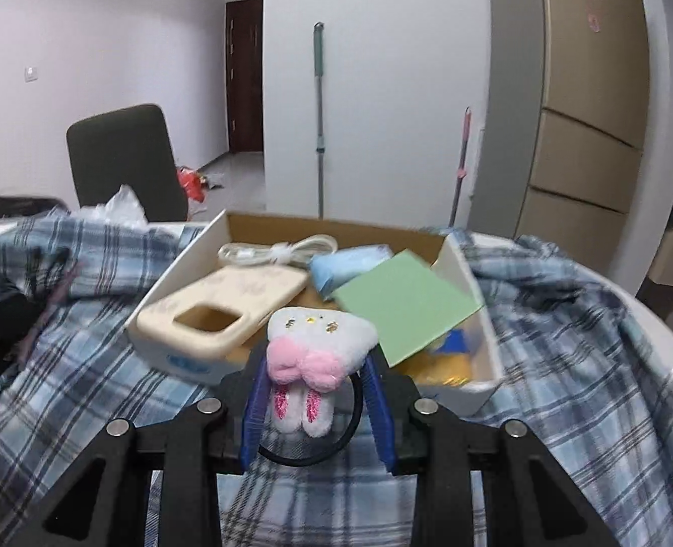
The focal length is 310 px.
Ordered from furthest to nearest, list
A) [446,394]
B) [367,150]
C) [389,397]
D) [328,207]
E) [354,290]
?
[328,207], [367,150], [354,290], [446,394], [389,397]

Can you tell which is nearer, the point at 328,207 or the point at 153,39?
the point at 328,207

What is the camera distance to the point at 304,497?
132 mm

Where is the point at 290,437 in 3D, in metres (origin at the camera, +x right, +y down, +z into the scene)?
(-0.025, 0.097, 0.162)

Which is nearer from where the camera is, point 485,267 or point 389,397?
point 389,397

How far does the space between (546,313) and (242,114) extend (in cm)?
409.0

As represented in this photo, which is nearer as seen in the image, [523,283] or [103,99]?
[523,283]

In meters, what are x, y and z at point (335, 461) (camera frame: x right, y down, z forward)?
(0.001, 0.107, 0.153)

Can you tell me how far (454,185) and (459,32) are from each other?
69.3cm

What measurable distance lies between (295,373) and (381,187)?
129.7 centimetres

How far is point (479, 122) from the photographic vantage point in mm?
1119

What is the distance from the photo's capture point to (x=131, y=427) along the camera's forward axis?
0.200 feet

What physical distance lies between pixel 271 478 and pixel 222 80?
419.4 cm

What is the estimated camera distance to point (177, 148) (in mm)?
2517

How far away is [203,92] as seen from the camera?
277.0cm

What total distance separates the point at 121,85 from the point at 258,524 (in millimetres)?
2531

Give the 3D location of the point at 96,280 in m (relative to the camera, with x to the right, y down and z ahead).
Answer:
(-0.221, 0.007, 0.225)

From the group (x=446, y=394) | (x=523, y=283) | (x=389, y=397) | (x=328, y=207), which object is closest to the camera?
(x=389, y=397)

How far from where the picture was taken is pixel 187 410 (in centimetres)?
7.1

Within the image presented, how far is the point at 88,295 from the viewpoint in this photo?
0.223m

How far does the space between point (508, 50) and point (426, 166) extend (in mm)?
637

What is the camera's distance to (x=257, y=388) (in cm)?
8.6

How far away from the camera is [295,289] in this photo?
252 millimetres
